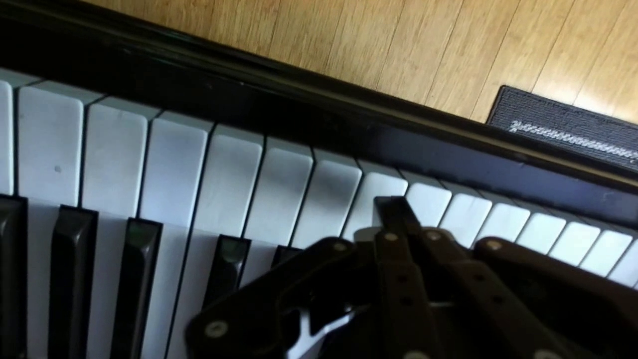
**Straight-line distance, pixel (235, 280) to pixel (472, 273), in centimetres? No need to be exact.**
11 cm

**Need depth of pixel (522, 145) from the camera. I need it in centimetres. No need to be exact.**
22 cm

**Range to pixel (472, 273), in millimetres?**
99 mm

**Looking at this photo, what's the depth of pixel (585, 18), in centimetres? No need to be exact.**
91 cm

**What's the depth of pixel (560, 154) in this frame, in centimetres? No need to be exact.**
23 cm

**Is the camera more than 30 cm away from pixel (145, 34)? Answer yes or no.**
No

